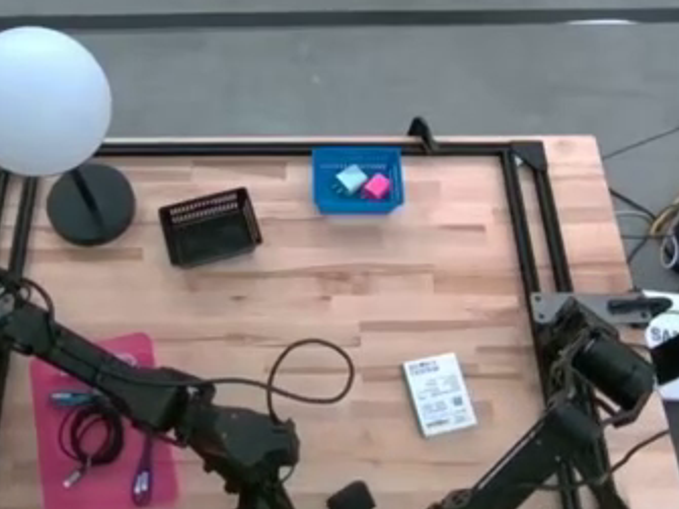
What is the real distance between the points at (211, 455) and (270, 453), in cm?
7.1
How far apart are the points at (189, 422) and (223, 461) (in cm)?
8.0
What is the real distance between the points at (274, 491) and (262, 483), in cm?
1.9
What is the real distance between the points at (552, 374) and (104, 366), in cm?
48.1
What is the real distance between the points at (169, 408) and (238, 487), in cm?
14.5
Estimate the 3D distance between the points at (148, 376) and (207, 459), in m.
0.135
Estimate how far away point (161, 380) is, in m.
0.751
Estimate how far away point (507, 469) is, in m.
0.667
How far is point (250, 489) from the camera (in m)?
0.792
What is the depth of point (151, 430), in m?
0.742
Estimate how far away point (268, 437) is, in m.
0.798
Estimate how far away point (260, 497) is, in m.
0.759
